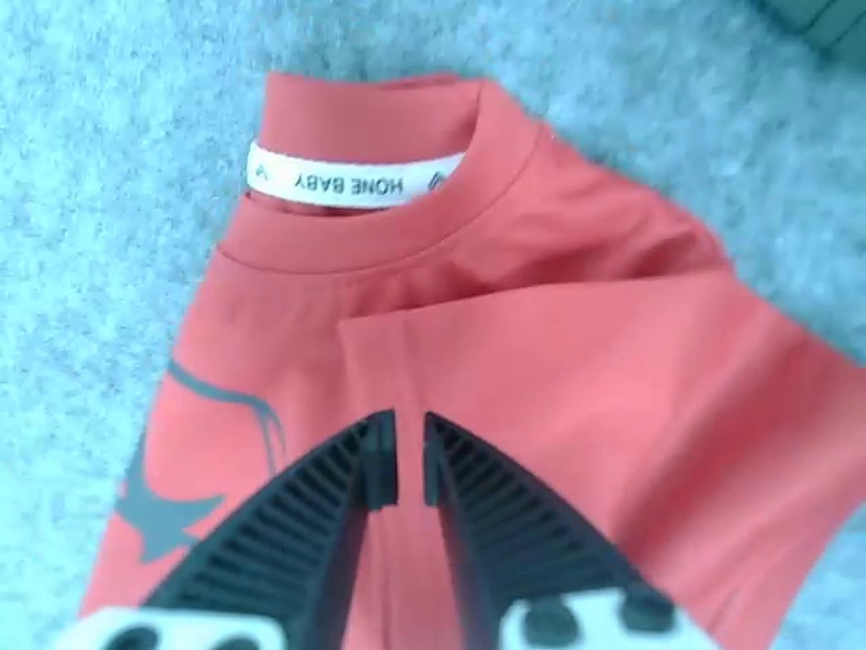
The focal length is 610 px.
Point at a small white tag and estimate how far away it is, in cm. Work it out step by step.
Location: (284, 176)
Edge pixels: (246, 172), (441, 182)
Size in pixels = √((441 - 246)² + (182 - 172)²) = 195 px
Actual size ≈ 5.1 cm
Distance from the camera = focal length × actual size / size in pixels = 610 × 5.1 / 195 = 16.0 cm
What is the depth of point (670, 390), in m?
0.154
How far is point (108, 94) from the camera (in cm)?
19.1
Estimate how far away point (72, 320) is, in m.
0.199
